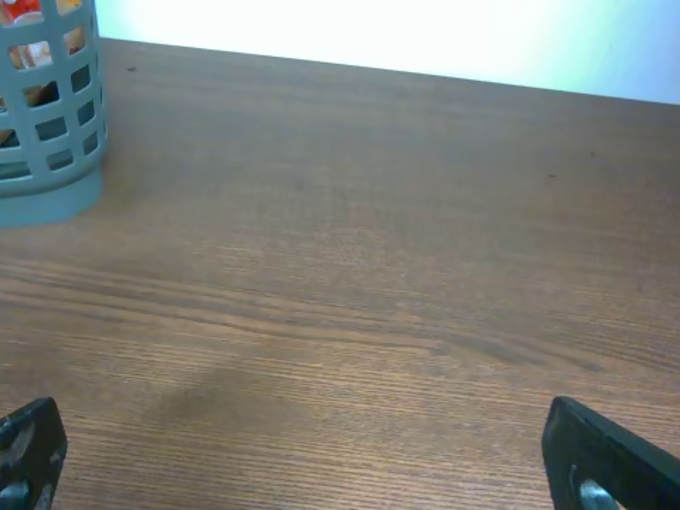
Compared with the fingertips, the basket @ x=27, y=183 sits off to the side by 18.3 centimeters left.
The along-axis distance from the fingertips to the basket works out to 21.4 centimeters.
